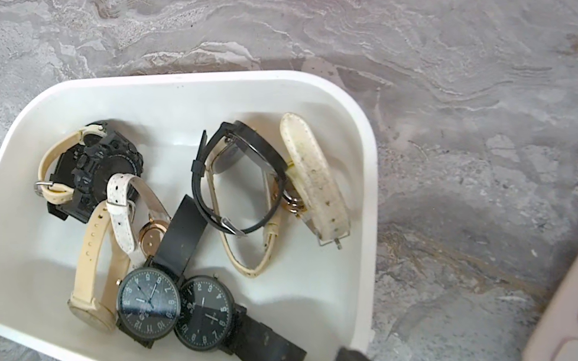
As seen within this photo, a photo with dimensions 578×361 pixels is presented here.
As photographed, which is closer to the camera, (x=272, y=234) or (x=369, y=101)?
(x=272, y=234)

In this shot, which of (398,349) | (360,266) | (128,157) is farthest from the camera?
(128,157)

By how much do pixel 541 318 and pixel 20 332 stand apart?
260 mm

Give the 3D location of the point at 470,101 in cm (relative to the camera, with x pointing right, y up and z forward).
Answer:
(10.1, 4.6, 28.4)

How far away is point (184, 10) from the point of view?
1.177 feet

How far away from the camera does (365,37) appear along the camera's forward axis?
0.313 meters

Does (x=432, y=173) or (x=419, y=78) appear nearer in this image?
(x=432, y=173)

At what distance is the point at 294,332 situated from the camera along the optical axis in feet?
0.792

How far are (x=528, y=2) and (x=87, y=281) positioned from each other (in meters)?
0.320

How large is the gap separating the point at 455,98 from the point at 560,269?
9.8cm

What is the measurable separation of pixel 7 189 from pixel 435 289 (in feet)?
0.912

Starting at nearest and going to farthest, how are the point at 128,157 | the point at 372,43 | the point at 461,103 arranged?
the point at 128,157
the point at 461,103
the point at 372,43

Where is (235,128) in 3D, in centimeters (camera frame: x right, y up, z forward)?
(-3.2, 2.8, 23.2)

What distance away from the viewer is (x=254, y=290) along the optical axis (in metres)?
0.254

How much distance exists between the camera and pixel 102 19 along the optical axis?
37.7 cm

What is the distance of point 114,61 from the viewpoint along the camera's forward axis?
0.351 meters

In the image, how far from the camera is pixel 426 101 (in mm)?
288

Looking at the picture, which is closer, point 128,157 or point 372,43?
point 128,157

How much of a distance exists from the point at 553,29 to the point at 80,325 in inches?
13.57

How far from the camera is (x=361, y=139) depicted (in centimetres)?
21.1

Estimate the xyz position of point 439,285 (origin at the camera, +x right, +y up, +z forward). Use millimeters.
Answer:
(72, -50, 250)

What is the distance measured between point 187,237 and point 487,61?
0.691 ft

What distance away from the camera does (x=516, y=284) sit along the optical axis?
0.812 ft
